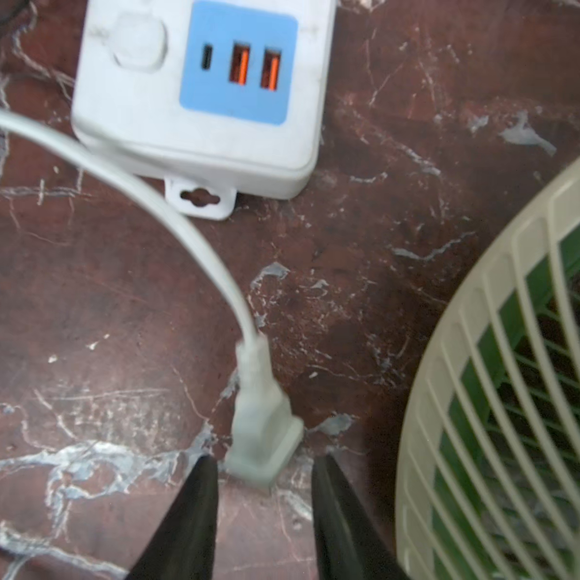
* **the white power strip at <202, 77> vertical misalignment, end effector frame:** up 3.8 in
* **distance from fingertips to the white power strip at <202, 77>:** 4.5 in
